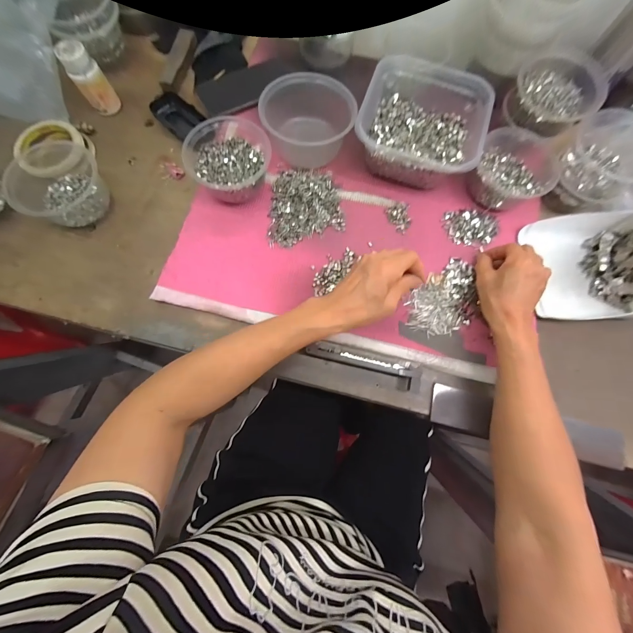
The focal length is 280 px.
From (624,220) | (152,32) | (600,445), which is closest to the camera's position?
(600,445)

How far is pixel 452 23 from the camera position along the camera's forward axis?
42.5 cm

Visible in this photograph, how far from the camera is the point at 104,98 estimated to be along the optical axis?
0.448m

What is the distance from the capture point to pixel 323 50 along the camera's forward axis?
0.469m

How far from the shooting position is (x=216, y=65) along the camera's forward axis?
50.2cm

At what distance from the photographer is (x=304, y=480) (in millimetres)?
511

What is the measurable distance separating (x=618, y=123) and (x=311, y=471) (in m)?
0.737

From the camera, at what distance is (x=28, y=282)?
15.00 inches

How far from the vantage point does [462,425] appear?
36.4 centimetres

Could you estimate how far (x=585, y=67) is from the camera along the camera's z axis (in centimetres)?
40.7

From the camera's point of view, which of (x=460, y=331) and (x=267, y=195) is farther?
(x=267, y=195)

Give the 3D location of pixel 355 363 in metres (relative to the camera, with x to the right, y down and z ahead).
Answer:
(0.050, 0.060, 0.361)

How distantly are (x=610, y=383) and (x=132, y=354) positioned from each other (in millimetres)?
1158

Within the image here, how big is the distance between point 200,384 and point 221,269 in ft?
0.583

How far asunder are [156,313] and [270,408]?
281 millimetres

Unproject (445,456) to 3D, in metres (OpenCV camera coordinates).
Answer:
(0.304, 0.331, 0.663)

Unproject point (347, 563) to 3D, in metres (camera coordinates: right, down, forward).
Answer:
(0.031, 0.250, 0.284)

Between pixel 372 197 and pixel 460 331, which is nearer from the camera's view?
pixel 460 331

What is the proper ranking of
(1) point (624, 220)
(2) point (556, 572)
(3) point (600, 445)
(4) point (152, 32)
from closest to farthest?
(2) point (556, 572), (3) point (600, 445), (1) point (624, 220), (4) point (152, 32)

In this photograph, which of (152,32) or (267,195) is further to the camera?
(152,32)

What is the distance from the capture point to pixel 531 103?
39.9cm

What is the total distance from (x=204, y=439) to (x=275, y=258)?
28.22 inches

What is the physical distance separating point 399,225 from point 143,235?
38.4 cm
